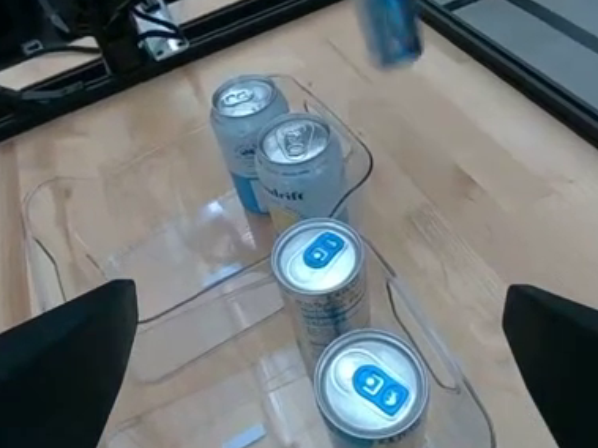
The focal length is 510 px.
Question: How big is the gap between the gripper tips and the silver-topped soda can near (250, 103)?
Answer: 31.3 centimeters

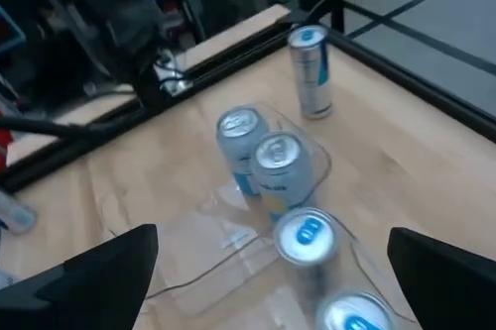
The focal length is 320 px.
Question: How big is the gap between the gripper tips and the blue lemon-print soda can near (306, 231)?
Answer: 16.0 centimeters

